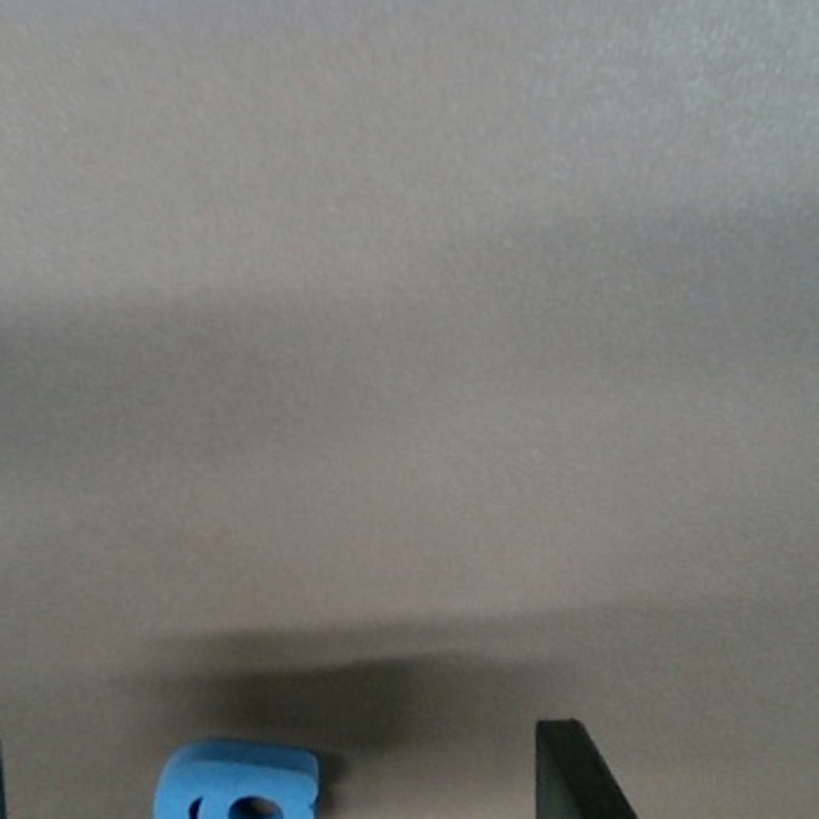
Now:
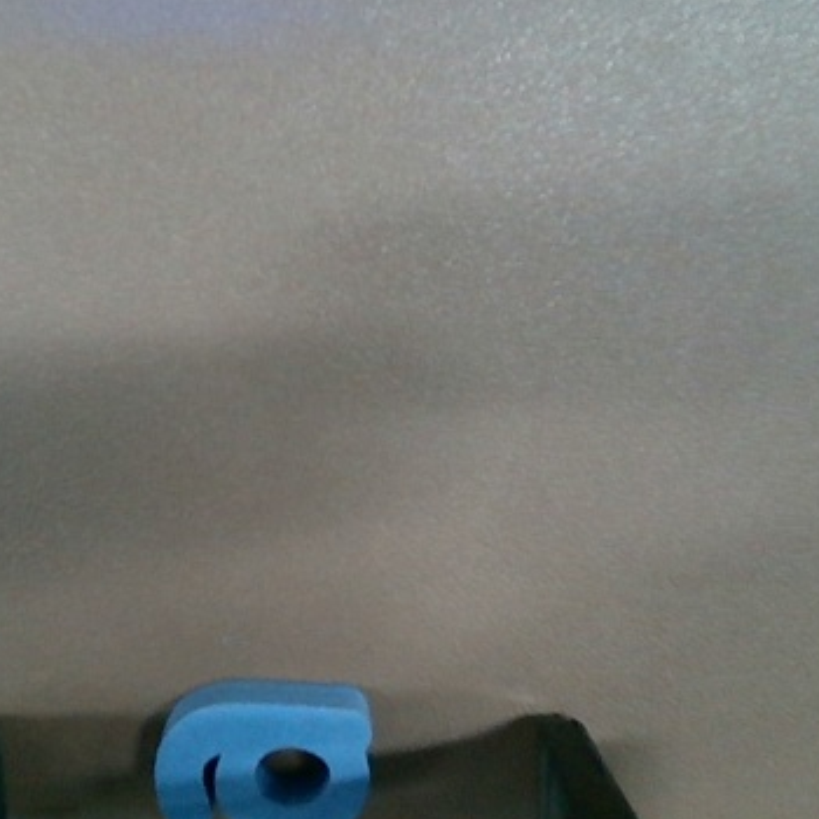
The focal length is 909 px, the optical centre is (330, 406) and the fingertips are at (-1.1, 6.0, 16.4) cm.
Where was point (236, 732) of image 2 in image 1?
[214, 782]
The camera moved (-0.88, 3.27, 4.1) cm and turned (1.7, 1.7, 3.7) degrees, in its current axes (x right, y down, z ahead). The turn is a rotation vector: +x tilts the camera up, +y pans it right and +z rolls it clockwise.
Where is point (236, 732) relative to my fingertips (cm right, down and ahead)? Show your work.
Match in image 1: (214, 782)
Lens distortion: small
Without the rotation = (214, 782) rotated by (-1.7, -1.7, -3.7) degrees = (211, 823)
Parallax in y = 823 - 732 = 91 px
Pixels from centre = 823 - 406 = 417 px
Depth = (focal length · move down - pixels from centre · move ahead) / parallax = (909 · 3.27 - 417 · 4.1) / 91 = (2972.43 - 1709.7) / 91 = 1262.73 / 91 = 13.9 cm
Right of the camera = (x - centre x) · depth / focal length = (236 - 330) · 13.9 / 909 = -1.4 cm
Down from the camera = (y - centre y) · depth / focal length = (732 - 406) · 13.9 / 909 = 5.0 cm
From the fingertips = (right, down, depth) - fingertips = (-1.4, 5.0, 13.9) - (-1.1, 6.0, 16.4) = (-0.3, -1.0, -2.5) cm
Between the fingers? maybe
